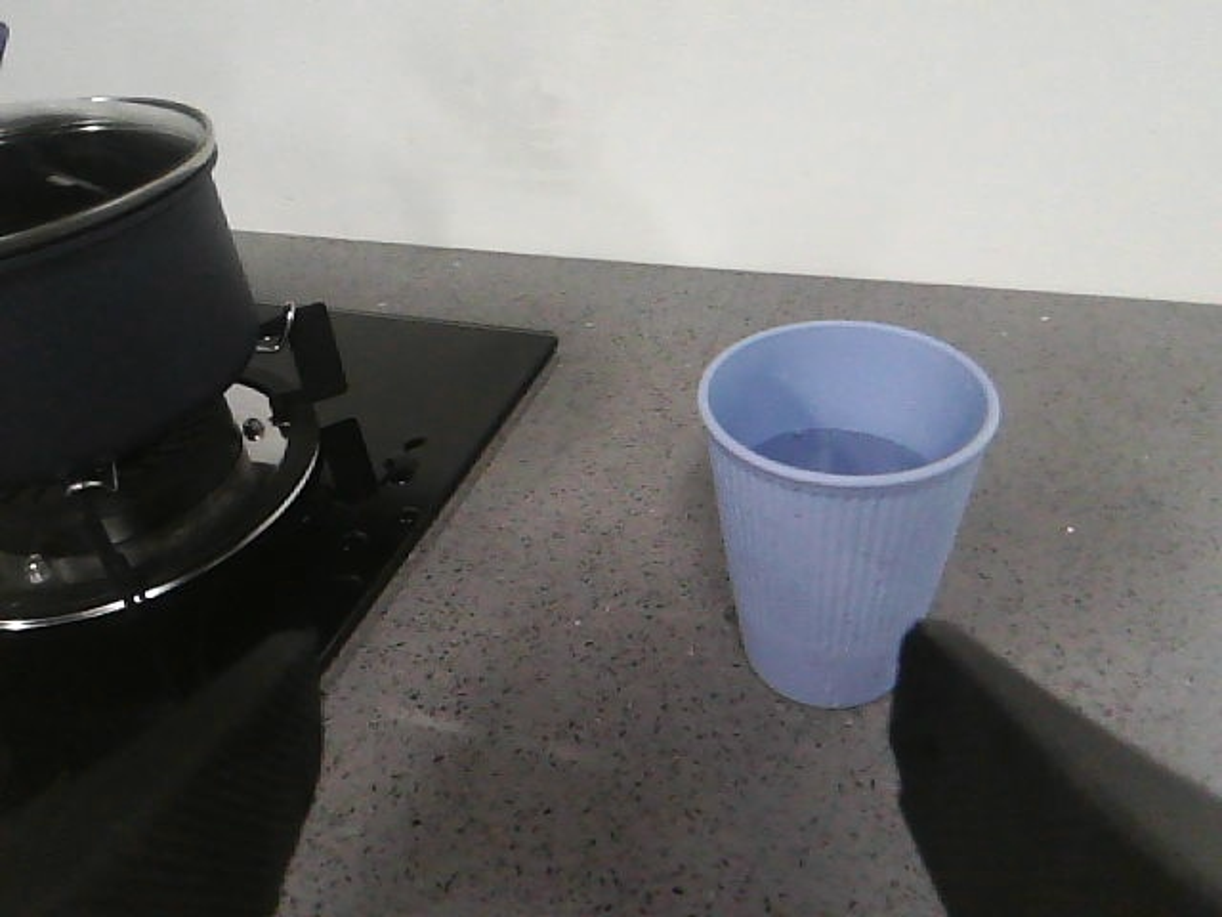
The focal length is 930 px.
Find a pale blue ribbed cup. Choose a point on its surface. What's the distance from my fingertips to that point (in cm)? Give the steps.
Where the fingertips would meet: pixel (623, 692), depth: about 11.7 cm
Pale blue ribbed cup: pixel (837, 553), depth: about 25.3 cm
Forward = object depth - fingertip depth = 25.3 - 11.7 = 13.6 cm
Right of the fingertips: about 5.9 cm
Down from the fingertips: about -0.1 cm
Straight-line distance = sqrt(forward^2 + right^2 + down^2) = sqrt(13.6^2 + 5.9^2 + (-0.1)^2) = 14.8 cm
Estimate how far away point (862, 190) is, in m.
0.52
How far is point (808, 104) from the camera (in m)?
0.50
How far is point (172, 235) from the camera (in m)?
0.33
